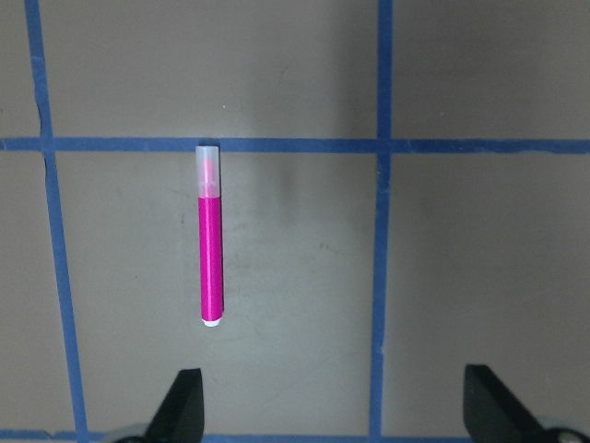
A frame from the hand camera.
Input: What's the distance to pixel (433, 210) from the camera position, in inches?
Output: 12.3 in, roughly.
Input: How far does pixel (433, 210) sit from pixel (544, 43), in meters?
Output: Around 0.132 m, point to point.
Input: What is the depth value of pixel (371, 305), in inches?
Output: Around 12.9 in.
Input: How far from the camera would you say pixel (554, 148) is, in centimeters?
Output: Approximately 30.1 cm.
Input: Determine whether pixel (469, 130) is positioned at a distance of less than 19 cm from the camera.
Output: No.
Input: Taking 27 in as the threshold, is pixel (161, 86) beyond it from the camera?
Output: No.
